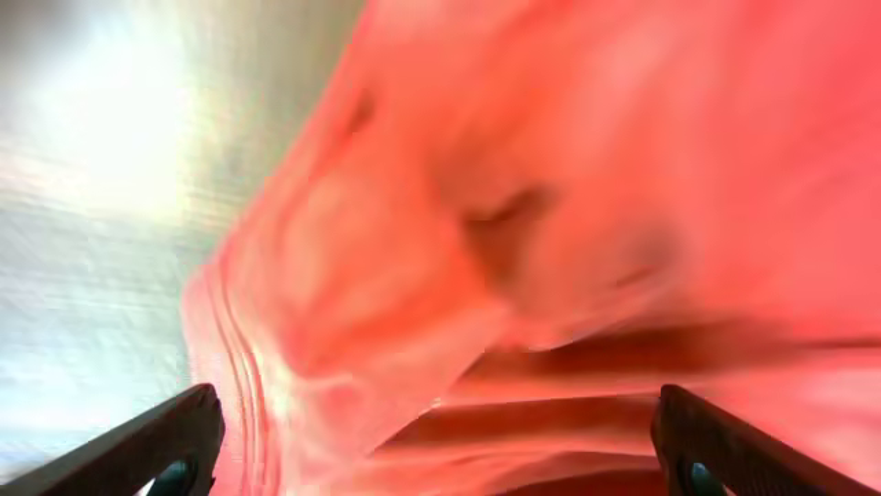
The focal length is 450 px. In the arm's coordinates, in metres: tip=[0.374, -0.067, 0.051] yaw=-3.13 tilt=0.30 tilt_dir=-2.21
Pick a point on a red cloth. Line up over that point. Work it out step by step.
Red cloth: at (558, 226)
Going straight down, the gripper lands at: (405, 309)
Error right in the image ≈ 0.054 m
Error up in the image ≈ 0.028 m
Image right, in the arm's axes = (cos(yaw), sin(yaw)) = (cos(-3.13), sin(-3.13)) = (-1.000, -0.012)
Image up, in the arm's axes = (-sin(yaw), cos(yaw)) = (0.012, -1.000)
Move = error right * image right + error up * image up = 0.054 * (-1.000, -0.012) + 0.028 * (0.012, -1.000) = (-0.054, -0.029) m
Target = tip + move = (0.374, -0.067) + (-0.054, -0.029) = (0.320, -0.096) m
Length of the move = sqrt((-0.054)^2 + (-0.029)^2) = 0.061 m
Lined up already (within 0.02 m)? 0.061 >= 0.02, so no
